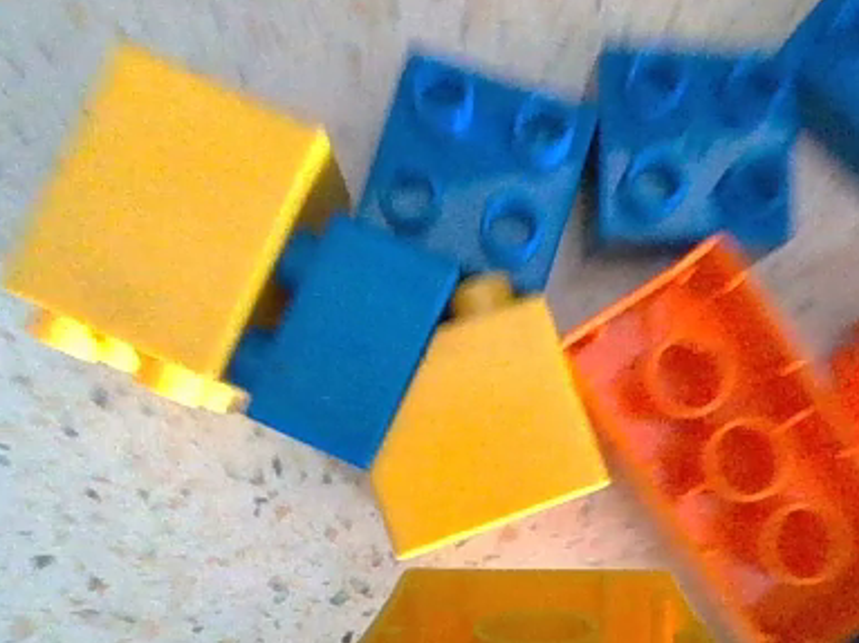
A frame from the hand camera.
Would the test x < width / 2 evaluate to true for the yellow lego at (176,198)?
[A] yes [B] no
[A]
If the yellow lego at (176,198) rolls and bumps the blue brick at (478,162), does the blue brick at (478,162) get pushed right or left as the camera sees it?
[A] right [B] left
[A]
